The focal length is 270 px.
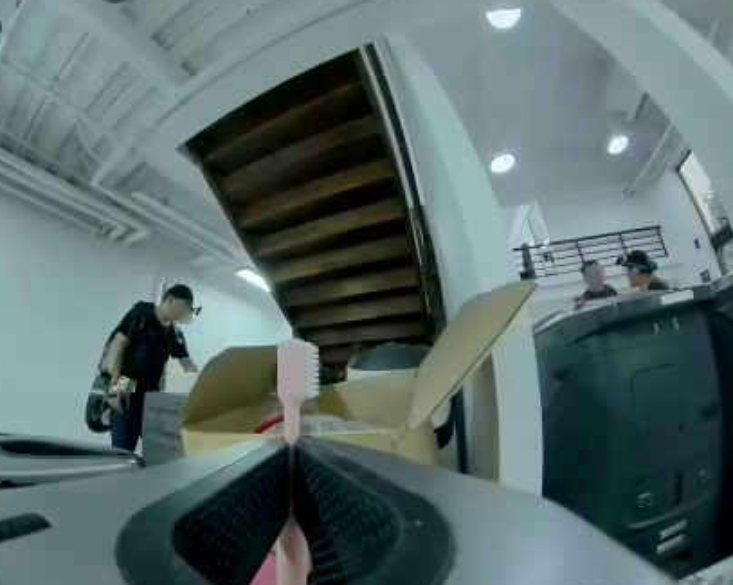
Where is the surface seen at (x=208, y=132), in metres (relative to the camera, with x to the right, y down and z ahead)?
(-1.026, -1.138, 1.517)

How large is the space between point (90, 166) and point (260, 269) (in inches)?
66.85

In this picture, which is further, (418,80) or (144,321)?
(144,321)

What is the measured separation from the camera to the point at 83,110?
99.1cm

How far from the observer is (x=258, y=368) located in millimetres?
743

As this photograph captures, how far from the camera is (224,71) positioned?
1024mm

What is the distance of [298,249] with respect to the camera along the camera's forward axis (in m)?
2.019

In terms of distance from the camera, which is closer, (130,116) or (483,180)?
(483,180)

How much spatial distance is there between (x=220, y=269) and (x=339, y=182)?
2.002 meters

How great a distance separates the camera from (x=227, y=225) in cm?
245.8

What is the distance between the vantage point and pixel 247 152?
1586 mm

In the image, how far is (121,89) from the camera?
101.7 centimetres

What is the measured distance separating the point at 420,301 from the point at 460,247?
144.0cm

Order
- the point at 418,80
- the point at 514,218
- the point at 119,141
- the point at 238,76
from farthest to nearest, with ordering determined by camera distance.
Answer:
the point at 514,218 → the point at 119,141 → the point at 238,76 → the point at 418,80

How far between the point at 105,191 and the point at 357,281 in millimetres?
2109

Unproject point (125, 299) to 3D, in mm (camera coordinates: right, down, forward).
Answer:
(-2252, 52, 1933)

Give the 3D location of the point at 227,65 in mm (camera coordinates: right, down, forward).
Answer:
(-603, -1139, 1005)

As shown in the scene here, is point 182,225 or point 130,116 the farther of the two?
point 182,225

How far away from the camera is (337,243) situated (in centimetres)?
204.7

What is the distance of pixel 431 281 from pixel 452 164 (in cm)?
168.4

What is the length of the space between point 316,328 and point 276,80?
2036mm

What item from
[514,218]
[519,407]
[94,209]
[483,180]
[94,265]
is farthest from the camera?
[514,218]

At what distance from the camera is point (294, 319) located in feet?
8.206
